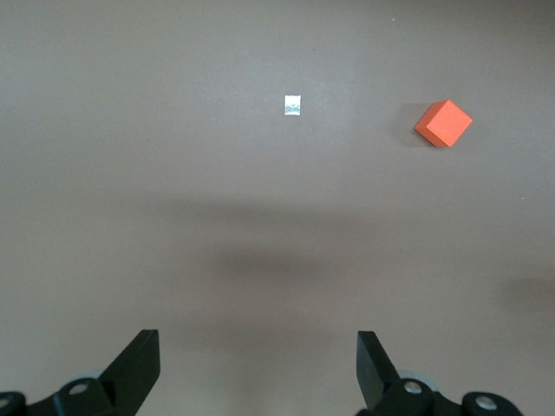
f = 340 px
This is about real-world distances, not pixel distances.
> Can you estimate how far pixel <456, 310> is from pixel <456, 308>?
0.5 centimeters
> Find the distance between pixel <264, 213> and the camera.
55.9 centimeters
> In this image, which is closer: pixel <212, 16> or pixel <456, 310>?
pixel <212, 16>
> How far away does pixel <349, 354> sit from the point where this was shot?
61.6 centimeters
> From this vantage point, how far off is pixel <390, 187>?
55.1 centimeters
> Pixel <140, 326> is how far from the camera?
60.4 centimeters
